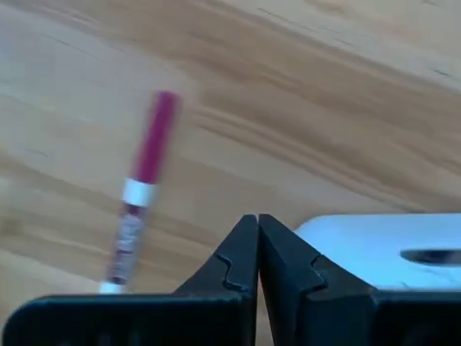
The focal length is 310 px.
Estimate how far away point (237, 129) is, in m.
0.161
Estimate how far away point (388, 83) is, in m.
0.152
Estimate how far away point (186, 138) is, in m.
0.163
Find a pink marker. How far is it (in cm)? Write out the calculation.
Pixel: (140, 185)
Edge pixels: (124, 189), (153, 197)
Apparent size = sqrt((153 - 124)**2 + (197 - 189)**2) = 30 px
Actual size ~ 1.6 cm
Depth = focal length * actual size / apparent size = 310 * 1.6 / 30 = 16.5 cm
